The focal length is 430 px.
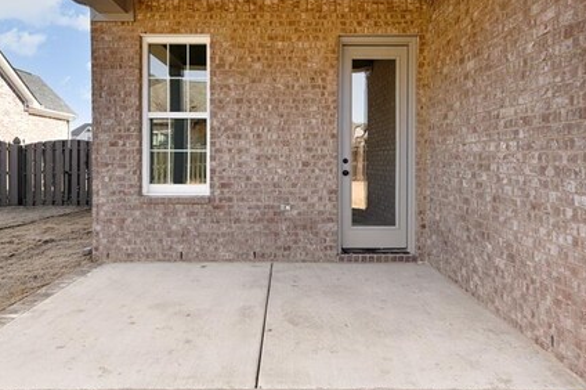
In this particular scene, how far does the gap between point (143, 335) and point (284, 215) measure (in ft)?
7.87

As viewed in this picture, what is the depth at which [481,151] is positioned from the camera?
381 centimetres

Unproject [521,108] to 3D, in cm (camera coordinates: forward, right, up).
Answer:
(317, 169, 65)

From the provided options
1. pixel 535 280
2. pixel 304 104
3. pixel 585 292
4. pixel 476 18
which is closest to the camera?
pixel 585 292

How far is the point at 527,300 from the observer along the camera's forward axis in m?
3.16

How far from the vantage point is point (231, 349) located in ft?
9.64

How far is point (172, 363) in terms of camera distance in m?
2.74

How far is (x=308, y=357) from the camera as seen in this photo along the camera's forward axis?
9.28 feet

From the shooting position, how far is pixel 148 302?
12.6 ft

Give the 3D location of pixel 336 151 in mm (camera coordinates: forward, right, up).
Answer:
(5152, 524, 534)

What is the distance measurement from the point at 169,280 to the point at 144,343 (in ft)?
5.04

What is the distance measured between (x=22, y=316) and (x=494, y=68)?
4398 millimetres

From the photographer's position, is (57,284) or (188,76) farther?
(188,76)

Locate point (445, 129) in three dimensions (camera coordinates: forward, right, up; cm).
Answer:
(458, 163, 71)

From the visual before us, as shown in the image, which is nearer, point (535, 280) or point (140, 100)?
point (535, 280)

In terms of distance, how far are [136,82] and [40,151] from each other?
7563mm

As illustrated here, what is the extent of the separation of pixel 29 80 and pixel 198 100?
16.8 metres

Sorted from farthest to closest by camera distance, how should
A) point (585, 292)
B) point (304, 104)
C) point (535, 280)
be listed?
1. point (304, 104)
2. point (535, 280)
3. point (585, 292)

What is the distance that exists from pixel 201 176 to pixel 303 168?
51.4 inches

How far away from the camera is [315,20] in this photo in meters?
5.00

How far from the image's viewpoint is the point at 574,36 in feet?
8.50

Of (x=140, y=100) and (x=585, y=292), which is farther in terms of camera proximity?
(x=140, y=100)

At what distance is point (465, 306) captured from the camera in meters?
3.80
